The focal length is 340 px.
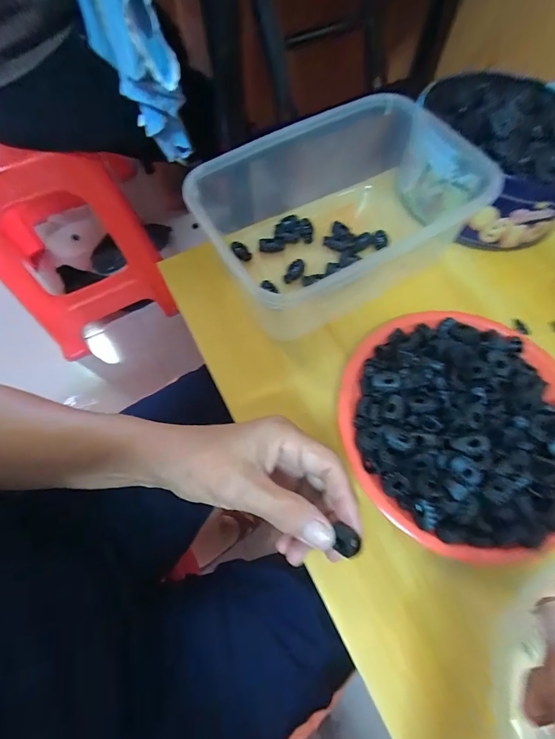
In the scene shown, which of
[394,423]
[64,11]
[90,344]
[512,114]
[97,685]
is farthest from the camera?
[90,344]

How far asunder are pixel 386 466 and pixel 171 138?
1.729ft

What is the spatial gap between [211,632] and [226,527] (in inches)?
12.28

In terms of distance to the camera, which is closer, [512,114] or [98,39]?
[512,114]

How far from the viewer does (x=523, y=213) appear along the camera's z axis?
0.326m

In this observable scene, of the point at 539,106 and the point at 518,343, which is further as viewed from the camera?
the point at 539,106

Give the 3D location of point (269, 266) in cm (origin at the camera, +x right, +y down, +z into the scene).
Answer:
(-0.8, -10.9, 36.4)

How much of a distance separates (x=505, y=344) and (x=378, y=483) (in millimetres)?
165

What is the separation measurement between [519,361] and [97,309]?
0.831 m

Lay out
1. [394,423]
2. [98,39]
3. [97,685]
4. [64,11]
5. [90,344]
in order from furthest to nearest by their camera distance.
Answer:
[90,344] → [98,39] → [64,11] → [97,685] → [394,423]

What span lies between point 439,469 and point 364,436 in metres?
0.057

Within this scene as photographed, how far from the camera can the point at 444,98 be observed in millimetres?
369

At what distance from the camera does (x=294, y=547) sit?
0.220 metres

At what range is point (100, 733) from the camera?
0.278 m

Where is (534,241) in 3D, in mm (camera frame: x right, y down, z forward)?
(273, -136, 365)

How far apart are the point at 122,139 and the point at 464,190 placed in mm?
704

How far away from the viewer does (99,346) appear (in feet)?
3.047

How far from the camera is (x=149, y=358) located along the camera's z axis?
974 millimetres

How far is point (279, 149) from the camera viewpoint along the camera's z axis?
1.082 feet

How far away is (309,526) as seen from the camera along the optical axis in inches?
8.04

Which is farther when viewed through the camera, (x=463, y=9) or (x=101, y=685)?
(x=463, y=9)

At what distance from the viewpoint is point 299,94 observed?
63.4 centimetres

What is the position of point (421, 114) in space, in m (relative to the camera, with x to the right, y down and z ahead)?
(0.146, -0.258, 0.348)
